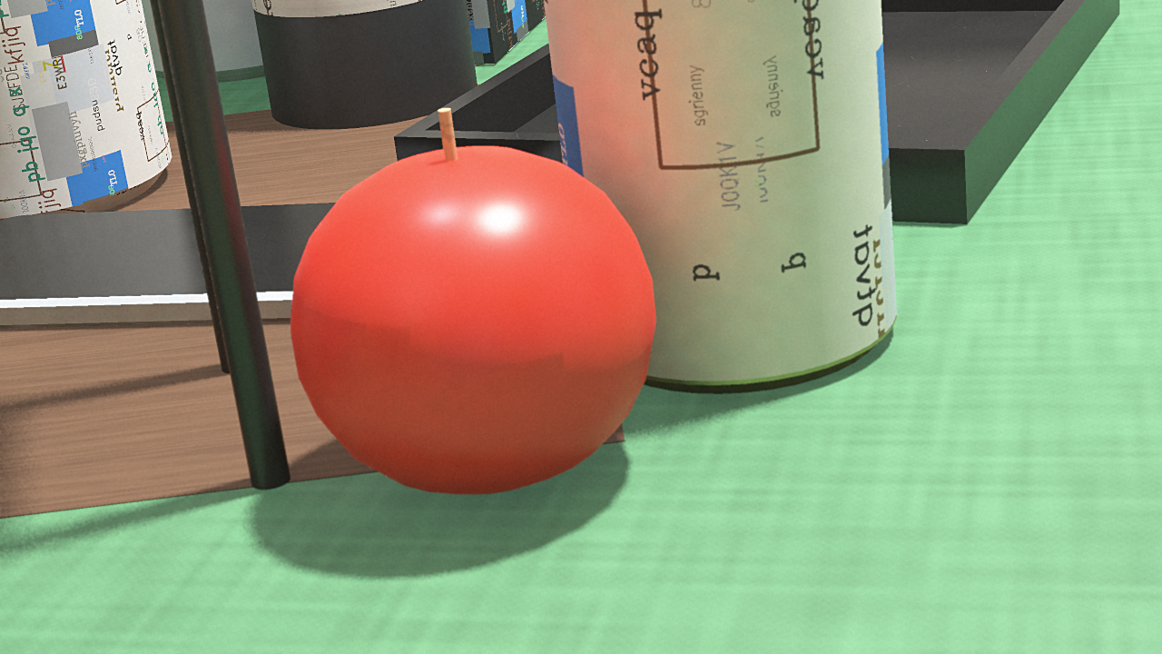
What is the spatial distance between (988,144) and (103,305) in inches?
9.55

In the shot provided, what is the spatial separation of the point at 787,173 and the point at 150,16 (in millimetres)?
416

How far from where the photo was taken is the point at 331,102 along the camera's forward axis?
26.13 inches

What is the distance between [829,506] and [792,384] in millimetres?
58

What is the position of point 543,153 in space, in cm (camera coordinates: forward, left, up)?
(55.3, 1.1, 5.0)

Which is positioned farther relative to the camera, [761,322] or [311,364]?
[761,322]

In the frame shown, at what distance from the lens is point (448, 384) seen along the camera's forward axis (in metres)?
0.354

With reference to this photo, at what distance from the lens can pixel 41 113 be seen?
581mm

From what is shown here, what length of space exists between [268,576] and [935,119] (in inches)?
11.83

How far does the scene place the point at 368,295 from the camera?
1.169 feet

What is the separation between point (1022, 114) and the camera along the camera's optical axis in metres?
0.561

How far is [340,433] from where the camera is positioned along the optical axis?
0.373m

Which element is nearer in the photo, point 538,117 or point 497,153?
point 497,153

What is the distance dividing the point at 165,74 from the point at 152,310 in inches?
3.27

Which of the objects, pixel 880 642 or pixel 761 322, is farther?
pixel 761 322

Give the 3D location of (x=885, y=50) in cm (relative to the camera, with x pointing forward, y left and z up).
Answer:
(67.4, -10.8, 9.8)

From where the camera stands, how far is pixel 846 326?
0.420m

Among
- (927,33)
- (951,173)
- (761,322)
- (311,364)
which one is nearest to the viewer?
(311,364)

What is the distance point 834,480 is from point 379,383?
9.3 cm

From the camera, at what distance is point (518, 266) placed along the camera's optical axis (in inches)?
13.94

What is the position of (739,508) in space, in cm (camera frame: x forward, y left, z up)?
(37.3, -3.1, -3.5)

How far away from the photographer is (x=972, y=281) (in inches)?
18.52

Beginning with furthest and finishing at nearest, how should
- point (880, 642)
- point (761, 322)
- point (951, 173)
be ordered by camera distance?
point (951, 173) → point (761, 322) → point (880, 642)
